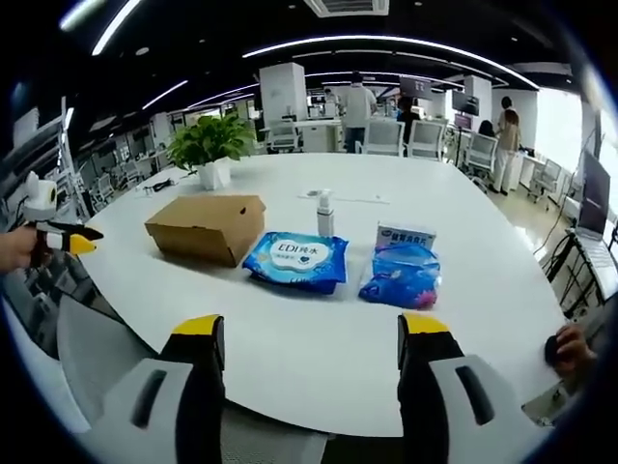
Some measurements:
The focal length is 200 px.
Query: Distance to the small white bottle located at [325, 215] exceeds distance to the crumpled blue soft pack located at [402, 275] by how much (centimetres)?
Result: 10.6 centimeters
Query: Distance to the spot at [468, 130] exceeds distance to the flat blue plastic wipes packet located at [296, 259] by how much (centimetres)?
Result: 207.7 centimeters
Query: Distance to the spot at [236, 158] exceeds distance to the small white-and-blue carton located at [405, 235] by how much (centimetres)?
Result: 41.4 centimeters
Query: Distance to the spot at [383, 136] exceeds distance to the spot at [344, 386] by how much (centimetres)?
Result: 182.8 centimeters
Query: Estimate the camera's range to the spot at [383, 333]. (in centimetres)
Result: 25.9 centimeters
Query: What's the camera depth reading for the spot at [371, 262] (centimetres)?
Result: 32.6 centimeters
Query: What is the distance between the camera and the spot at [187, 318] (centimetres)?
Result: 29.5 centimeters
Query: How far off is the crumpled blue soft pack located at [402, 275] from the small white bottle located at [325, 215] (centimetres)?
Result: 18.3 centimeters
